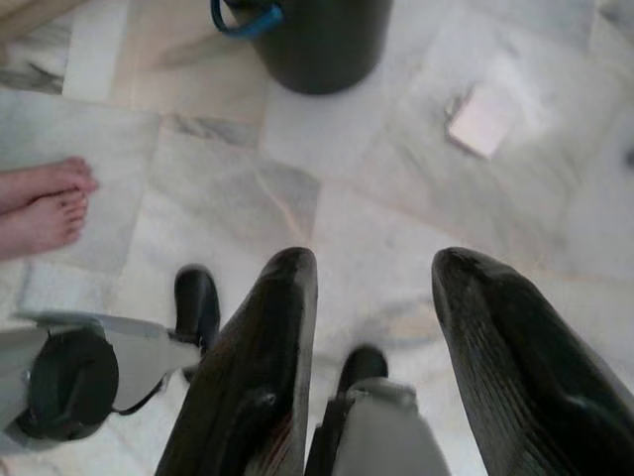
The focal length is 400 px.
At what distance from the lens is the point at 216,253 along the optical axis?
716 mm

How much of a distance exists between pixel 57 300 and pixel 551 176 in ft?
2.954

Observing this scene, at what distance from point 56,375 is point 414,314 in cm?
51.1

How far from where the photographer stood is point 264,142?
0.734 metres

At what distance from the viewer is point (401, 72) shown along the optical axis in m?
0.732

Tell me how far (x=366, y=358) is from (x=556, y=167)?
0.454m

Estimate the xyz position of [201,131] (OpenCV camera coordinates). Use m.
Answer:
(-0.214, -0.186, 0.753)

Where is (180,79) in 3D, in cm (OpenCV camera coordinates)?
(-26.1, -29.2, 77.9)

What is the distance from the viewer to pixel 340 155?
71.6cm

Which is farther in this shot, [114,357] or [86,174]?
[86,174]

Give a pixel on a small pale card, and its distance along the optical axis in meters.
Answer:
[482, 118], 0.702 meters

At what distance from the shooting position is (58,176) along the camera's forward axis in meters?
0.730

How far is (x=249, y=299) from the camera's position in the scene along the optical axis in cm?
7.0

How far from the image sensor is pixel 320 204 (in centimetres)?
70.7

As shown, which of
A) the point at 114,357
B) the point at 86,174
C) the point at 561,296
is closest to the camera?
the point at 114,357

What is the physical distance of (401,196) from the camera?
0.698m

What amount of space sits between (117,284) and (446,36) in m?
0.748

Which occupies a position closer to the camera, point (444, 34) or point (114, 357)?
point (114, 357)
